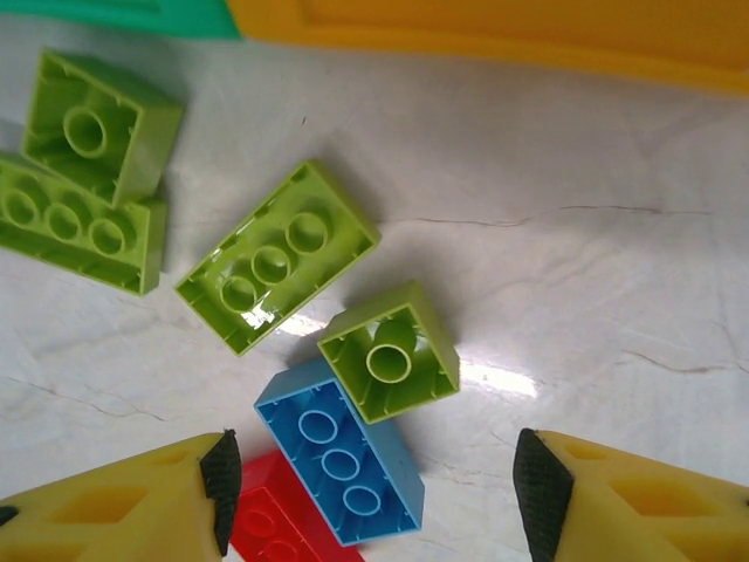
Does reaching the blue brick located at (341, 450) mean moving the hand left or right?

Left.

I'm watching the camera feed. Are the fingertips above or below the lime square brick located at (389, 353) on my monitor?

In the 2D image, the fingertips are below the lime square brick located at (389, 353).

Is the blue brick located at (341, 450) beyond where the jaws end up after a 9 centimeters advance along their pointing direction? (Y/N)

N.

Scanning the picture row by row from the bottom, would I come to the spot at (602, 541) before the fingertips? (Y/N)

Y.

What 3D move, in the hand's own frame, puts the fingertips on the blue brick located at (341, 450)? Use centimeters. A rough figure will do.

1 centimeter to the left; 4 centimeters down; 4 centimeters forward.

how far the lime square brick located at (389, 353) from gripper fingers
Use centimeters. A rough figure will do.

5 centimeters.

